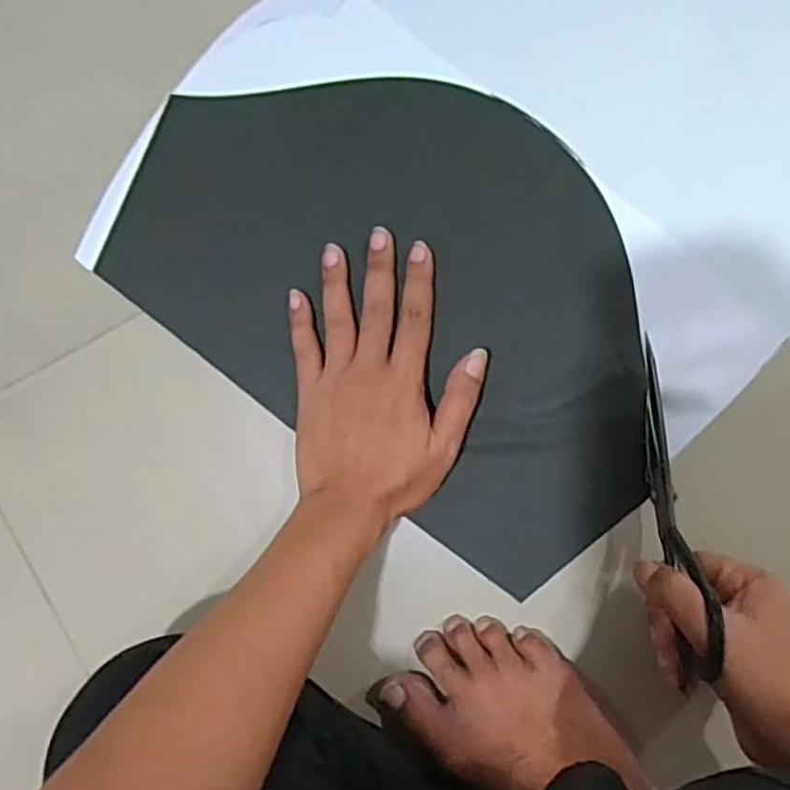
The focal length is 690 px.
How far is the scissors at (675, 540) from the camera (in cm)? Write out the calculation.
Edges: (648, 337), (705, 683)
Real size across the line of sight ≈ 21.9 cm
Apparent size = √((705 - 648)² + (683 - 337)²) = 351 px
Depth = focal length × real size / apparent size = 690 × 21.9 / 351 = 43.1 cm
